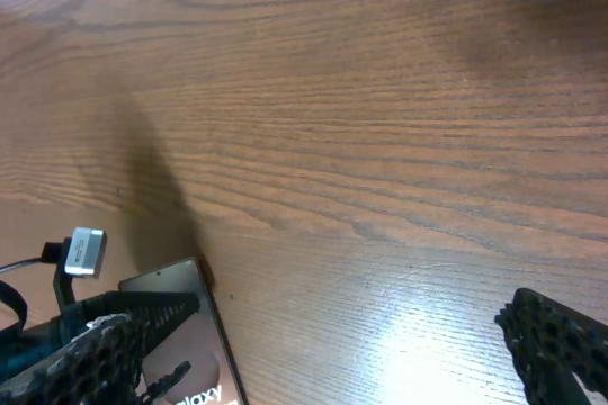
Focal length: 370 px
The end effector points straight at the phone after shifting 10 cm to the left and 24 cm down.
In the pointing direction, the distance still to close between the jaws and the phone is 18 cm.
